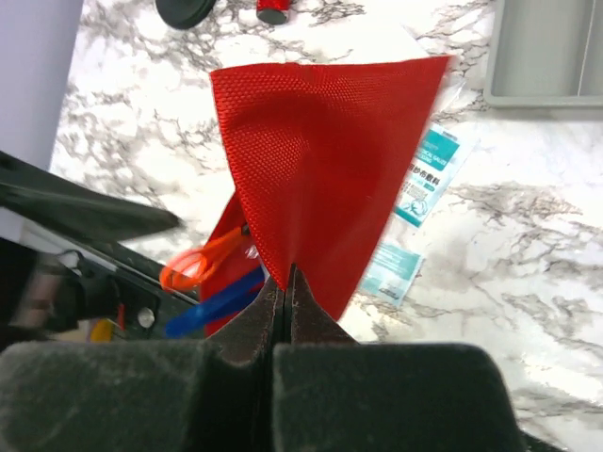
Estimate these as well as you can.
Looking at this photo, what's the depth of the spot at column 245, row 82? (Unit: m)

0.103 m

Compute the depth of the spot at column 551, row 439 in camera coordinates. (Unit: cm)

32.8 cm

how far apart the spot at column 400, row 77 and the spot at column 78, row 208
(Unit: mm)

161 mm

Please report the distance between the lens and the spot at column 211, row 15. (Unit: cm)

52.3 cm

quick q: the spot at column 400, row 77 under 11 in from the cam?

yes

